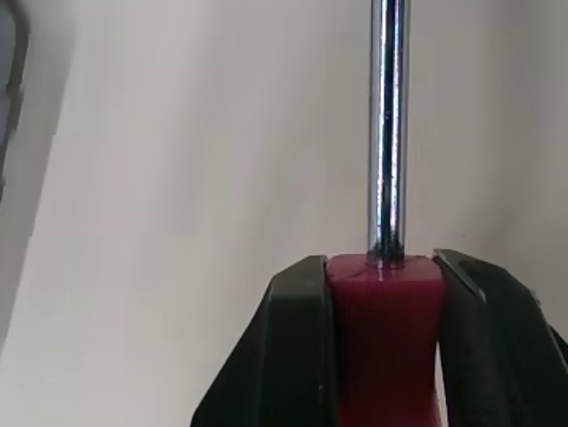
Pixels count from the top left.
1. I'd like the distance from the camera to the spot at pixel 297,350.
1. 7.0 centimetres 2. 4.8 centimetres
1
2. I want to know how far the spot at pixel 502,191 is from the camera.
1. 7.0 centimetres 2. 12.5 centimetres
2
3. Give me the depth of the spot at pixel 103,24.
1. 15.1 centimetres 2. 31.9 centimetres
1
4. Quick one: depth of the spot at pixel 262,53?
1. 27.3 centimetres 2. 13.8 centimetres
2
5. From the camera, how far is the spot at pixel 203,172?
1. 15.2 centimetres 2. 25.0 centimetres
1
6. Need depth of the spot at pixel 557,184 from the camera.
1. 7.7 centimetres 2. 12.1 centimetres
2
